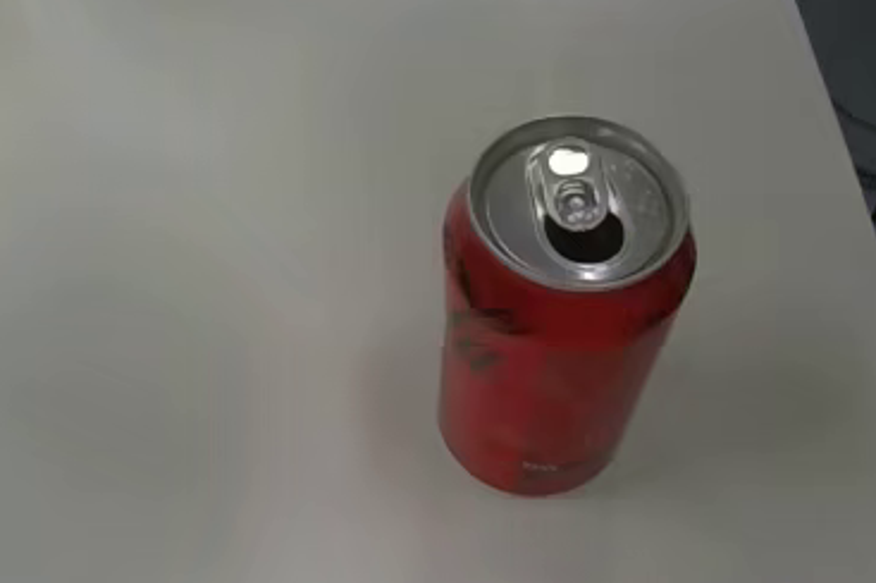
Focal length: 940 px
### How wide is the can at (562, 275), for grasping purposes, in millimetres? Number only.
59

